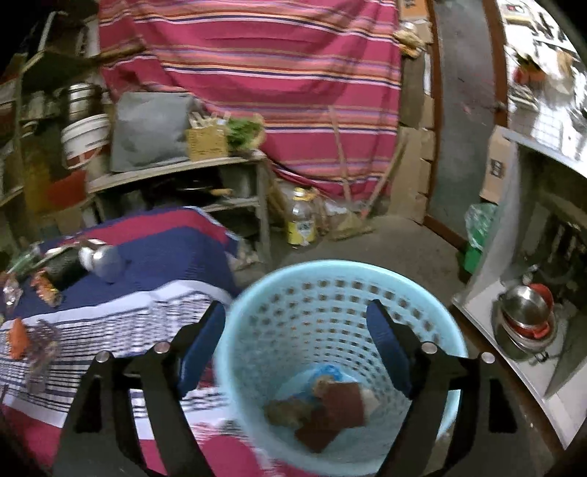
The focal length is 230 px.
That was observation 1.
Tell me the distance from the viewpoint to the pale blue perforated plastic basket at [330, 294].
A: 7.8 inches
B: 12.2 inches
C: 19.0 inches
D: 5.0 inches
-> B
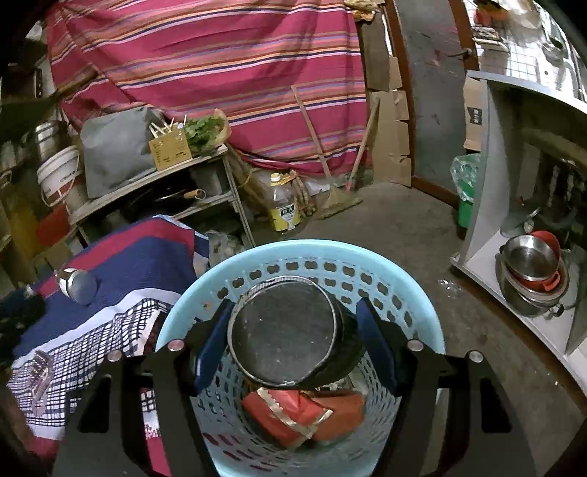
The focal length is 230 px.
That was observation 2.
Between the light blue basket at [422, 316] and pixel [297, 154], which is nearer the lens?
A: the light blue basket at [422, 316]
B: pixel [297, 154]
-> A
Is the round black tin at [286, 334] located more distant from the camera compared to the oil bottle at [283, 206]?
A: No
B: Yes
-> A
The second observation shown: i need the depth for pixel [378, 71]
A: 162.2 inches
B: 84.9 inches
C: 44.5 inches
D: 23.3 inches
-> C
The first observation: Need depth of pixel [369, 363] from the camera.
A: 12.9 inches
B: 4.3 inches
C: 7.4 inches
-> A
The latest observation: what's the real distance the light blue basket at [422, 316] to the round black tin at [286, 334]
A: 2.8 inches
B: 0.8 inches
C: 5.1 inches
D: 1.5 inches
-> C
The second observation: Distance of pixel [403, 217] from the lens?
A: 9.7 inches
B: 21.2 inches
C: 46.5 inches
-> C
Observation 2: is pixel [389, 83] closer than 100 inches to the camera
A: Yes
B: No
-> A
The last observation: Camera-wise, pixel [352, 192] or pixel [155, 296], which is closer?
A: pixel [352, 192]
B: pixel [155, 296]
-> B
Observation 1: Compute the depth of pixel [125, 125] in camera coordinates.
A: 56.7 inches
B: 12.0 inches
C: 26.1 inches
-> C
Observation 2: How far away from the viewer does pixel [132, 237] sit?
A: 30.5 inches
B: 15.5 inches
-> B
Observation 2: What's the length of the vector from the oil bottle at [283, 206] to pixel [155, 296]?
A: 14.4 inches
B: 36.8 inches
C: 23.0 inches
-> B
